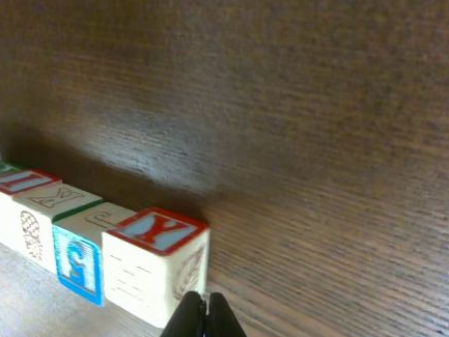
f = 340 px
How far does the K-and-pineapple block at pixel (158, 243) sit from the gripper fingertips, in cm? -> ~3.2 centimetres
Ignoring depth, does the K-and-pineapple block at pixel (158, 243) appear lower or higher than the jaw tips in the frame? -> higher
